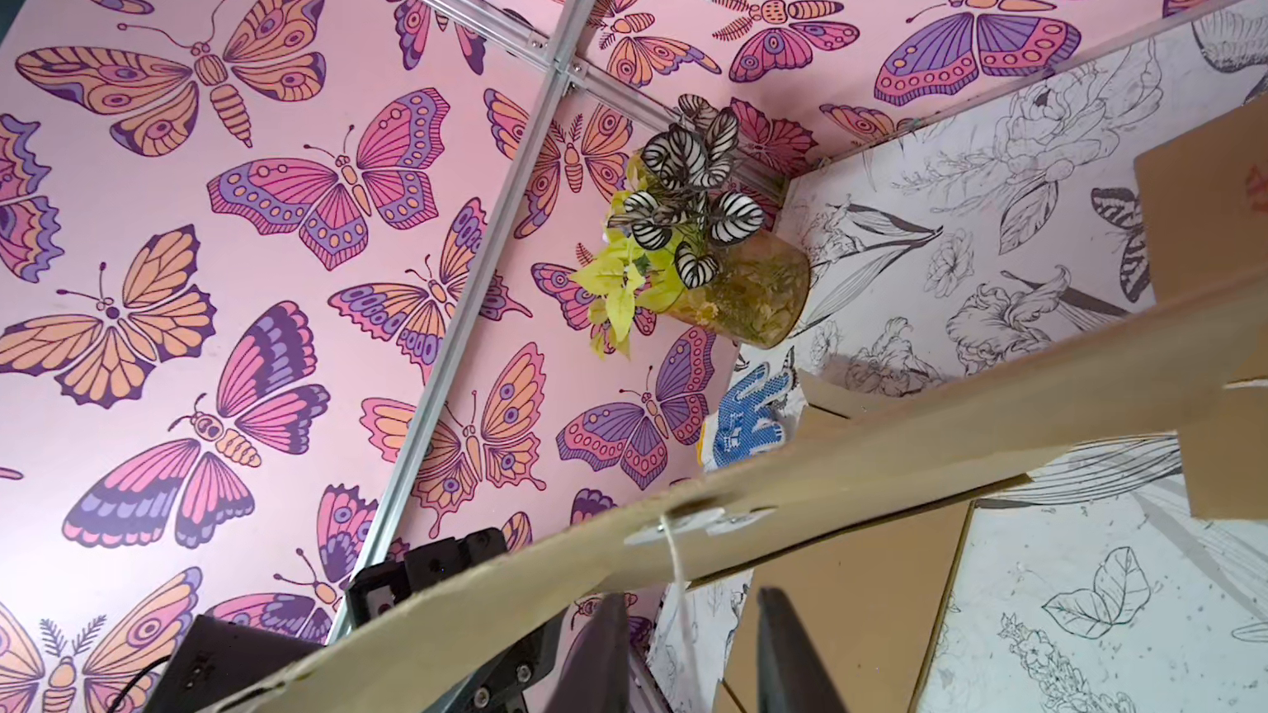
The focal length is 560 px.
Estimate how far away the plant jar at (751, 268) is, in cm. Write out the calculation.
Actual size ≈ 13.9 cm
Opposite edges: (723, 334), (767, 232)
Size in the image = √((767 - 723)² + (334 - 232)²) = 111 px
Distance = focal length × actual size / size in the image = 560 × 13.9 / 111 = 70.1 cm
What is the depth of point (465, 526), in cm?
77.6
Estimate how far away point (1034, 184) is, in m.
0.480
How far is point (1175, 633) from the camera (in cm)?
30.3
